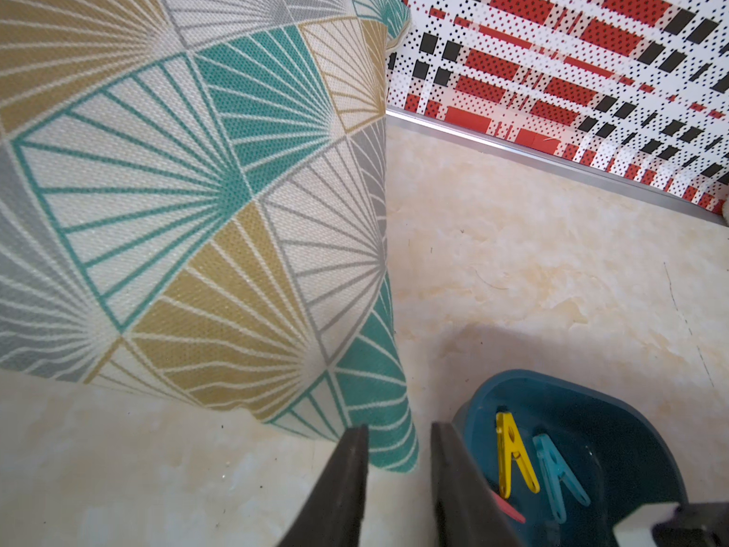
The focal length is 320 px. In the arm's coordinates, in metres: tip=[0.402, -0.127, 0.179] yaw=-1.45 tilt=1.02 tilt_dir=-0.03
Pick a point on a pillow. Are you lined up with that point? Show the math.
Pillow: at (161, 202)
Where the gripper would land, going straight down: (341, 454)
Gap right in the image ≈ -0.093 m
Gap up in the image ≈ 0.078 m
Image right, in the arm's axes = (cos(yaw), sin(yaw)) = (cos(-1.45), sin(-1.45)) = (0.121, -0.993)
Image up, in the arm's axes = (-sin(yaw), cos(yaw)) = (0.993, 0.121)
Move = gap right × image right + gap up × image up = -0.093 × (0.121, -0.993) + 0.078 × (0.993, 0.121) = (0.066, 0.102) m
Target = tip + move = (0.402, -0.127) + (0.066, 0.102) = (0.468, -0.025) m
Length of the move = √(0.066² + 0.102²) = 0.121 m
Lined up (within 0.02 m)? 0.121 ≥ 0.02, so no
